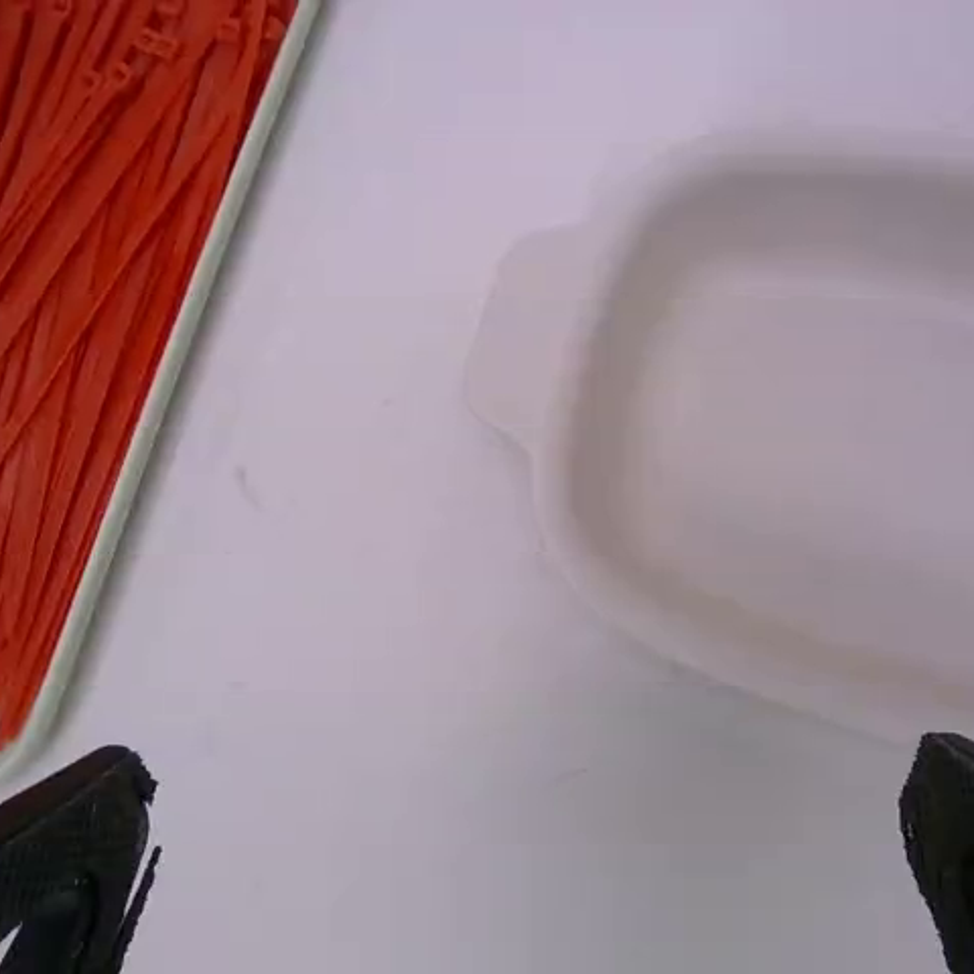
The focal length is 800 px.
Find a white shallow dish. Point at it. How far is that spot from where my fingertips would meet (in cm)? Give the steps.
Where the fingertips would meet: pixel (529, 788), depth: about 9.5 cm
White shallow dish: pixel (835, 396), depth: about 23.2 cm
Forward = object depth - fingertip depth = 23.2 - 9.5 = 13.7 cm
Right of the fingertips: about 9.0 cm
Down from the fingertips: about -6.4 cm
Distance = sqrt(forward^2 + right^2 + down^2) = sqrt(13.7^2 + 9.0^2 + (-6.4)^2) = 17.6 cm
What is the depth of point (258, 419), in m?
0.263
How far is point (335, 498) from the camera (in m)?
0.254
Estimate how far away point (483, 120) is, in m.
0.270
